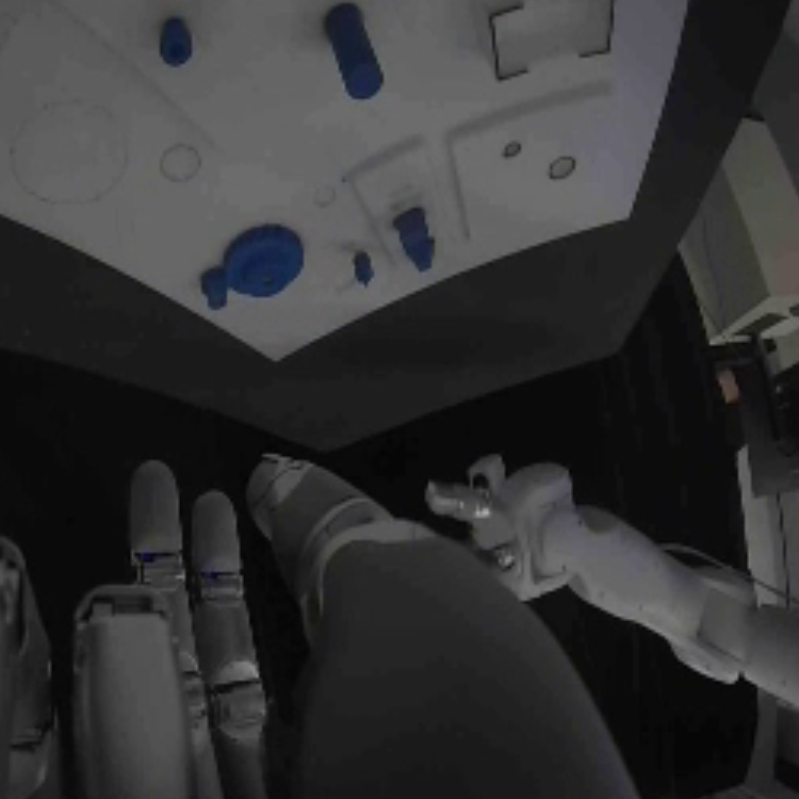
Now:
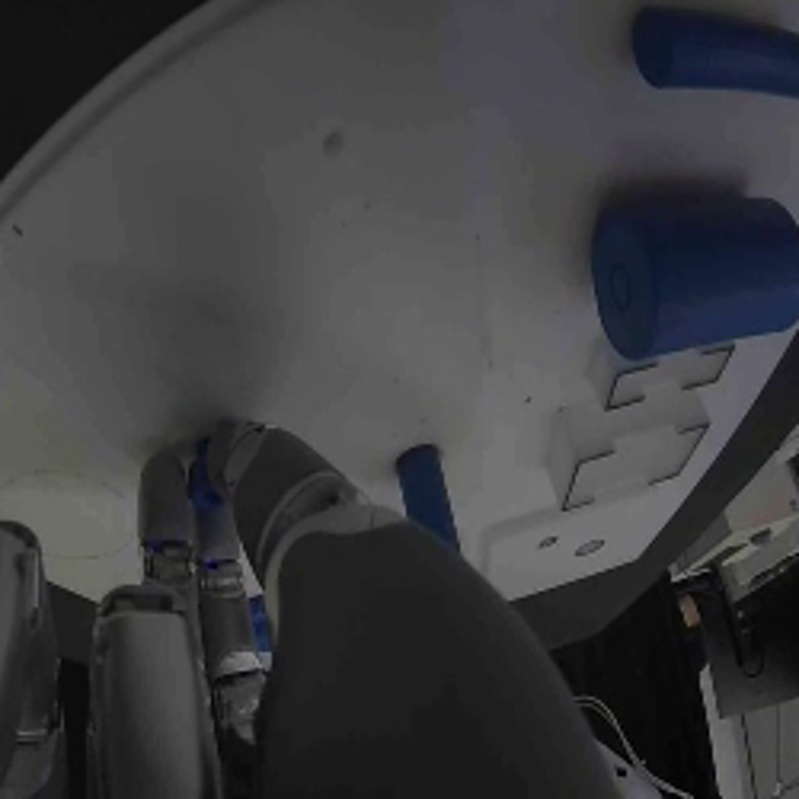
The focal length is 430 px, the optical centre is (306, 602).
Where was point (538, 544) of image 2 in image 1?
[503, 152]
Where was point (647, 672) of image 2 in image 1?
[679, 427]
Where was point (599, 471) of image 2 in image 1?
[519, 32]
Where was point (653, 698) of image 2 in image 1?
[685, 453]
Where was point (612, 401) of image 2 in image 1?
out of view
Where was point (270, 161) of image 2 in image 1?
out of view
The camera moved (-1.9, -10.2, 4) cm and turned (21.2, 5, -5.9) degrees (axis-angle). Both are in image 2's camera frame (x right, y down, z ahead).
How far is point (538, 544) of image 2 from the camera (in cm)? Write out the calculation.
Match in image 1: (503, 152)
Lens distortion: too large to triangulate
Depth: about 24.8 cm
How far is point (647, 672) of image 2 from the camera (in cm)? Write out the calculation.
Match in image 1: (679, 427)
Lens distortion: too large to triangulate
Depth: about 119.1 cm
